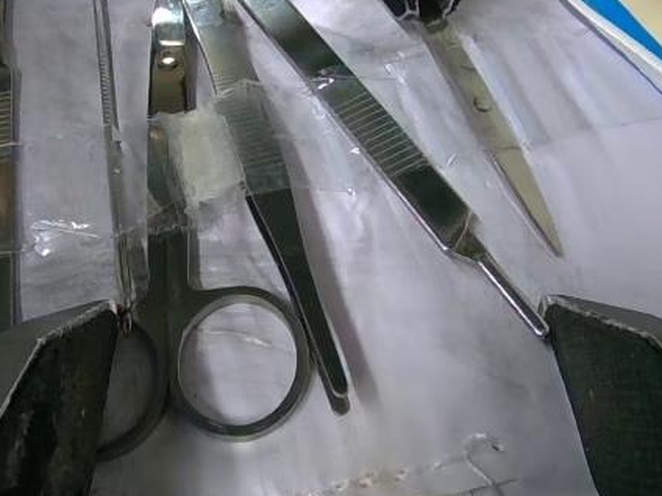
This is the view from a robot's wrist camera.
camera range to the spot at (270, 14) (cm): 14.7
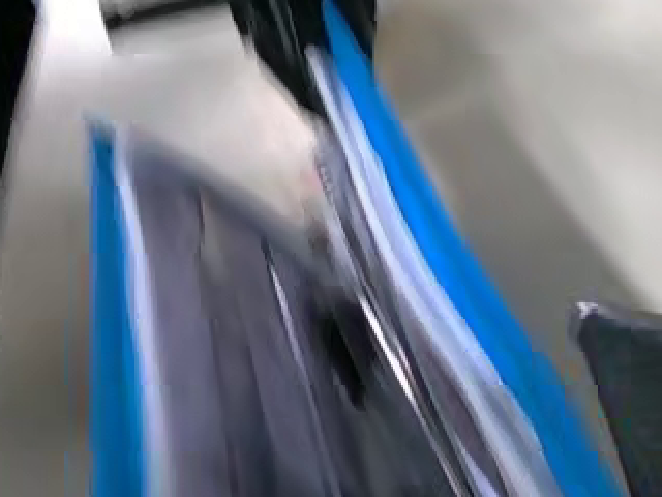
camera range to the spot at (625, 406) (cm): 9.0
